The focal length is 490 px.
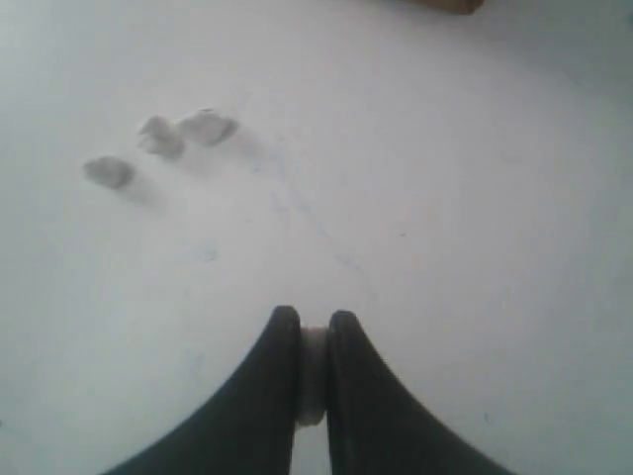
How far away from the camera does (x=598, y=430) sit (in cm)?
22.8

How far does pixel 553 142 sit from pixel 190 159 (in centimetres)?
20.1

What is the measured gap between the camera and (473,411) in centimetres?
24.0

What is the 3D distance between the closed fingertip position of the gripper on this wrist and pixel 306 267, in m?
0.149

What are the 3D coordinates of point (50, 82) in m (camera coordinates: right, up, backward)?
(-0.173, 0.087, -0.322)

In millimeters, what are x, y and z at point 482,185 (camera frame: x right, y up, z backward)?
(87, 16, -255)

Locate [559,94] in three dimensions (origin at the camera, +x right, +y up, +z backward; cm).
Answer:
(12.6, 6.3, -25.3)

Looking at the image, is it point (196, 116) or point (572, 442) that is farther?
point (196, 116)

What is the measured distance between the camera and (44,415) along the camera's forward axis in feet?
0.949

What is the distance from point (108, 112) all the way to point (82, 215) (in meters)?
0.067

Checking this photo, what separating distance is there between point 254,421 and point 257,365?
17 millimetres

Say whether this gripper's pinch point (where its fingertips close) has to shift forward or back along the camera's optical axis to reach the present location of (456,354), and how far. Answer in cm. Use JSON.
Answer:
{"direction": "forward", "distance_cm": 12.5}

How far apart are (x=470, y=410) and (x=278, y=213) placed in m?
0.142

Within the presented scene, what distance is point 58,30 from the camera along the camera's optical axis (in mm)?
326

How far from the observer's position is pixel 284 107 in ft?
0.935

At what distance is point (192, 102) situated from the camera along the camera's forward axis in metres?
0.298

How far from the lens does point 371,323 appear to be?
257 mm

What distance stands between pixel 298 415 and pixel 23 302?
0.291 meters

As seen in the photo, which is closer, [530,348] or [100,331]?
[530,348]

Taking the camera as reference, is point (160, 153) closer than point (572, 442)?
No

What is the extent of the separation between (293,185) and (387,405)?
0.677 feet

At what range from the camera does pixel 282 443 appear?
0.065 meters

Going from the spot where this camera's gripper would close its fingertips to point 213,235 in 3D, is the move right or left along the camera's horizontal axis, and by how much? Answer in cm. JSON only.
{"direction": "left", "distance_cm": 5.9}

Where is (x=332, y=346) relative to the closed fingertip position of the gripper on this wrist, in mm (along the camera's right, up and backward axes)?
(4, 6, 23)

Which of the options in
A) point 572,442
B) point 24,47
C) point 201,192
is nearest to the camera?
point 572,442

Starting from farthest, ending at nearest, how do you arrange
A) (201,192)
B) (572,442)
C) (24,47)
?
(24,47)
(201,192)
(572,442)

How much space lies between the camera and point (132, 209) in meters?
0.297
